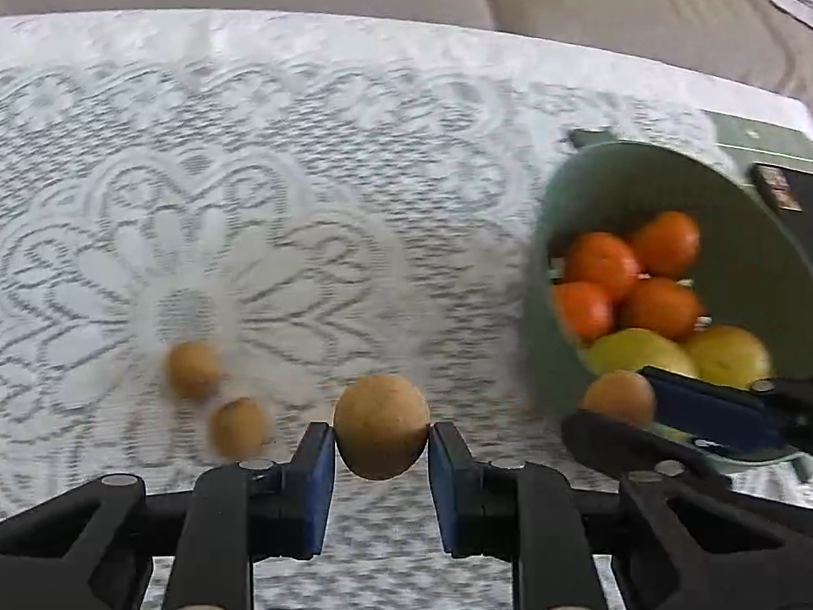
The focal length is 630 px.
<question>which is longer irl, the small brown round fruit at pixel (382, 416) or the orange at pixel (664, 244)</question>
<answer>The orange.</answer>
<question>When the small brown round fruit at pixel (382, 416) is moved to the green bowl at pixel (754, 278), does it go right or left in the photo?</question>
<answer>Right.</answer>
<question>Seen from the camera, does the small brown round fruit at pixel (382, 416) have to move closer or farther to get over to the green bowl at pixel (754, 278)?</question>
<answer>Farther.</answer>
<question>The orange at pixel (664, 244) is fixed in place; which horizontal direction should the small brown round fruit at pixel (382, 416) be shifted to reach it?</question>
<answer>Right.</answer>
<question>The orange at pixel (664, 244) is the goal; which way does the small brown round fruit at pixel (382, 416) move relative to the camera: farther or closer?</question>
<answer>Farther.</answer>
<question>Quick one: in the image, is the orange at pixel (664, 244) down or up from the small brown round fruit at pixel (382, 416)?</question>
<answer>Up.</answer>
